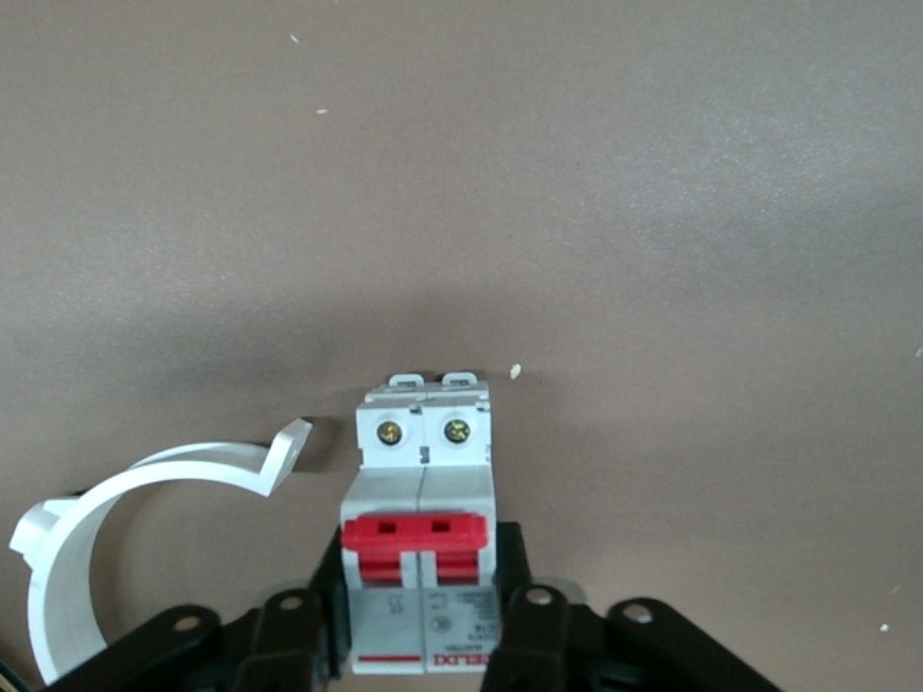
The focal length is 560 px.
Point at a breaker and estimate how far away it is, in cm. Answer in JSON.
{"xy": [418, 512], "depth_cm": 12.8}
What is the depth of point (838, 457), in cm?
18.7
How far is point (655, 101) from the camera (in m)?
0.173
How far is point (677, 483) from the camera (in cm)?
19.1
